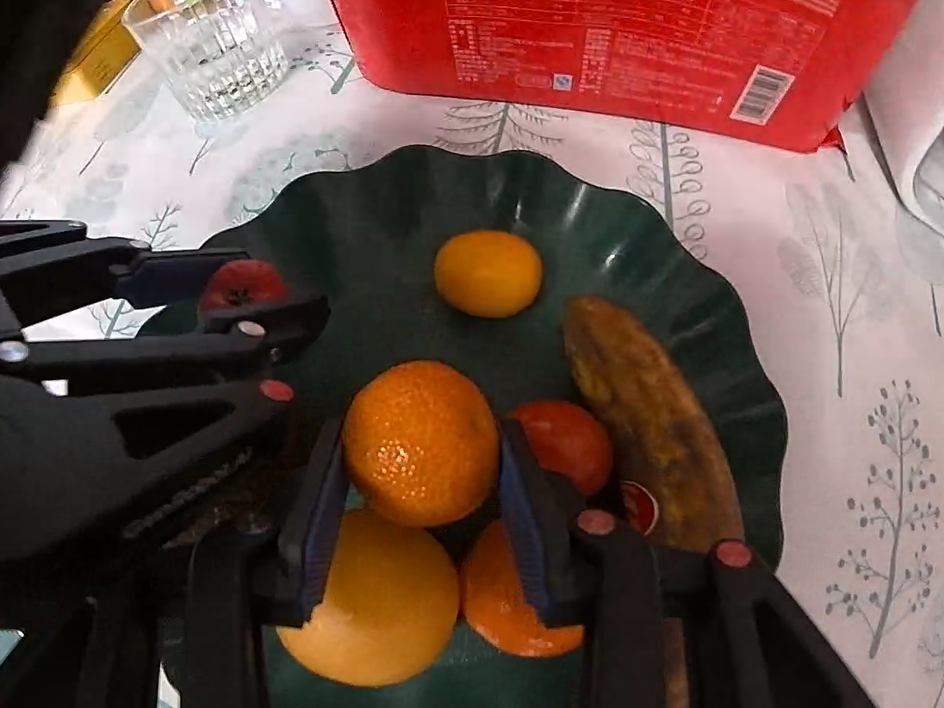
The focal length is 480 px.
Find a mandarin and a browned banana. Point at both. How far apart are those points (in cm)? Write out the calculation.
Mandarin: pixel (419, 444), depth: about 10.1 cm
Browned banana: pixel (645, 417), depth: about 12.1 cm
Difference in the image plane: about 6.3 cm
Depth difference = 12.1 - 10.1 = 2.0 cm
Straight-line distance = sqrt(difference in the image plane^2 + depth difference^2) = sqrt(6.3^2 + 2.0^2) = 6.6 cm
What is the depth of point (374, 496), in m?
0.103
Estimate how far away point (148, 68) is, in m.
0.313
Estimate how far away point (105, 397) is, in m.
0.070
